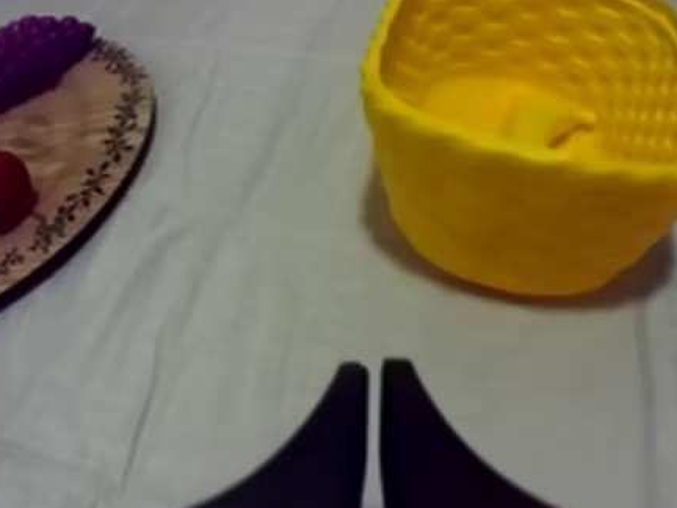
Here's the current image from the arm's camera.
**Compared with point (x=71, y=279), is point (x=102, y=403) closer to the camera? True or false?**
true

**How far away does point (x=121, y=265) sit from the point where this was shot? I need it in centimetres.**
32.5

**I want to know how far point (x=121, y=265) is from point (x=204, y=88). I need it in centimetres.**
16.4

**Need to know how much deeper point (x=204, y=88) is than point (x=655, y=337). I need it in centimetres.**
13.4

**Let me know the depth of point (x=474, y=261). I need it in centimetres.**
29.2

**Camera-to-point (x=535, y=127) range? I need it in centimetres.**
39.4

